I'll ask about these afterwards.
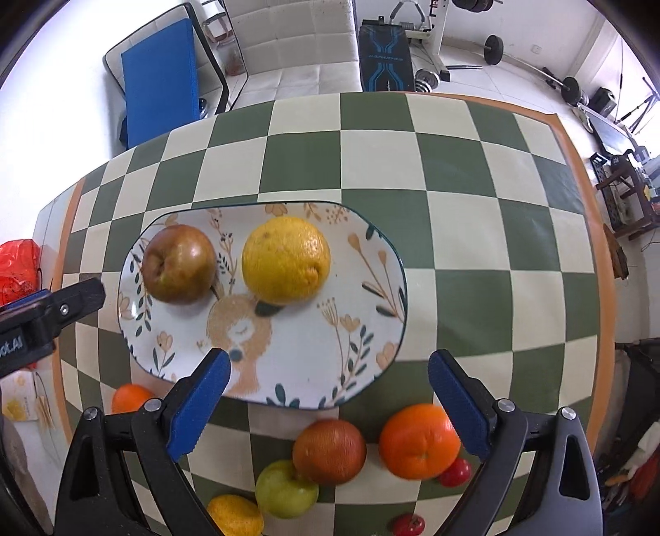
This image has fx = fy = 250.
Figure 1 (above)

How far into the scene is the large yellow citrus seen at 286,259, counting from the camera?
151 millimeters
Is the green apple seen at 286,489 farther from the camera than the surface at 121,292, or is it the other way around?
the surface at 121,292
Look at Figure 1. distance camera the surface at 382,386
192 millimeters
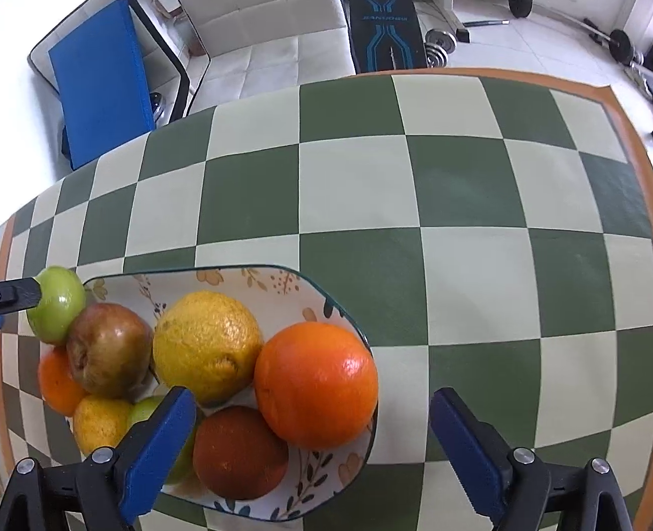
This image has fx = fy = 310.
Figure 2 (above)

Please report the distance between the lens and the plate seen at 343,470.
143 millimeters
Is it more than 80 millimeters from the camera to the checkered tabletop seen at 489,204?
yep
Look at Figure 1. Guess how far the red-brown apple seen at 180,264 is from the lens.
162 millimeters
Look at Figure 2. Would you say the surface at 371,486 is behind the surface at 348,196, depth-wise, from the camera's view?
nope
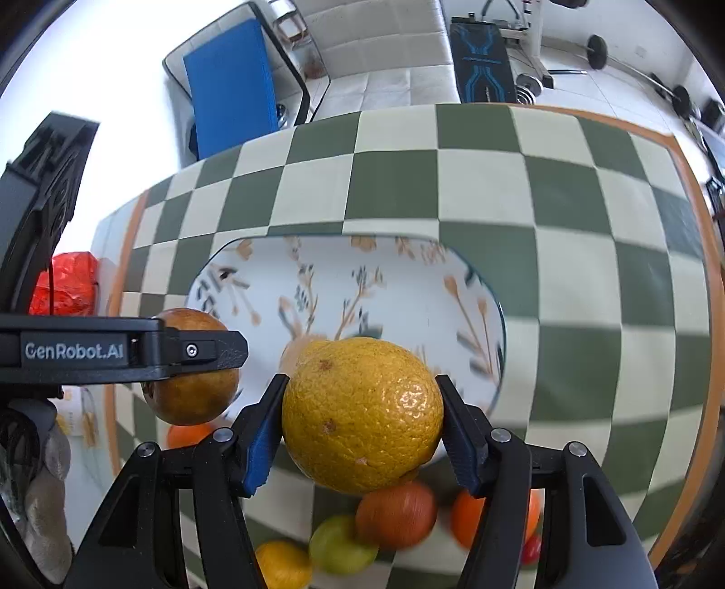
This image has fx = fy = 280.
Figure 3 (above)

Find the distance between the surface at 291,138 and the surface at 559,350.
333 millimeters
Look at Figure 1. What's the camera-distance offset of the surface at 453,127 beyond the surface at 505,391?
49 millimeters
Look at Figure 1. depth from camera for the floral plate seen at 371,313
190 millimeters
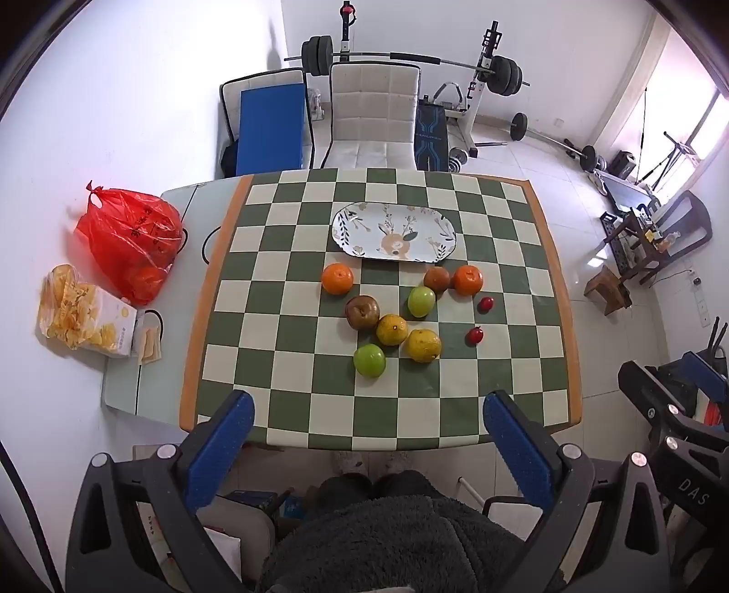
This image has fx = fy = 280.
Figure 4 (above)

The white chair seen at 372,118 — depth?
1097 millimeters
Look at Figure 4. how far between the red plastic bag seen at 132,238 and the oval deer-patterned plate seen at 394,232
619 millimeters
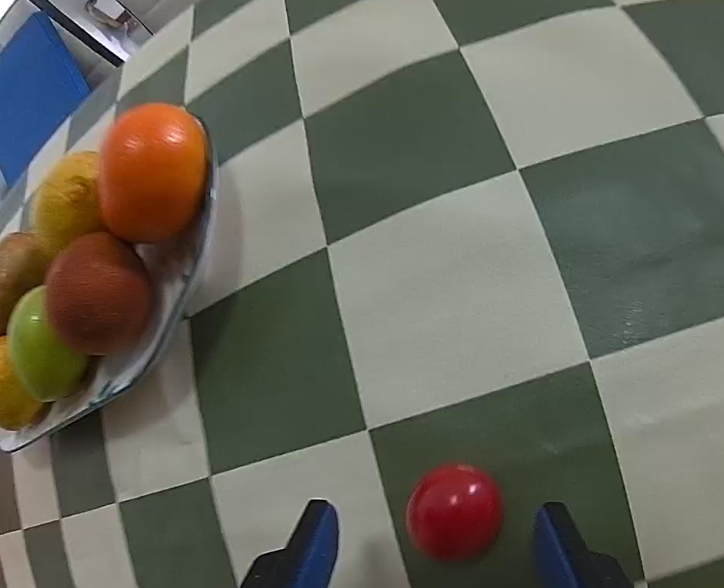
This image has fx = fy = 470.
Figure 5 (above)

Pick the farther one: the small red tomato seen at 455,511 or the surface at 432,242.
the surface at 432,242
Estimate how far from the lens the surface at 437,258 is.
171 millimeters
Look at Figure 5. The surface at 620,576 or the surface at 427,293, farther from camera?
the surface at 427,293
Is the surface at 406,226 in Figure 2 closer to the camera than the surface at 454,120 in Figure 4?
yep
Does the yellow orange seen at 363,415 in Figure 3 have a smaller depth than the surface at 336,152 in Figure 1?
yep
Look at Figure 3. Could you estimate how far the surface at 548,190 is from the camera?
180 millimeters
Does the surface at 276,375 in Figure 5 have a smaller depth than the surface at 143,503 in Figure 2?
nope
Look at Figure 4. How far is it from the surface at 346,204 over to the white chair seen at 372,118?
776 millimeters
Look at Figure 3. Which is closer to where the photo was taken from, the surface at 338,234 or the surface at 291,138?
the surface at 338,234
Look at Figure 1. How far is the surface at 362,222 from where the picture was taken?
186 millimeters
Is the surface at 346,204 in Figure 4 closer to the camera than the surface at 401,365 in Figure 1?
nope
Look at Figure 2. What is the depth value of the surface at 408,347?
179 millimeters
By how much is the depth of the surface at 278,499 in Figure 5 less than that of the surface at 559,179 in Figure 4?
1643 millimeters
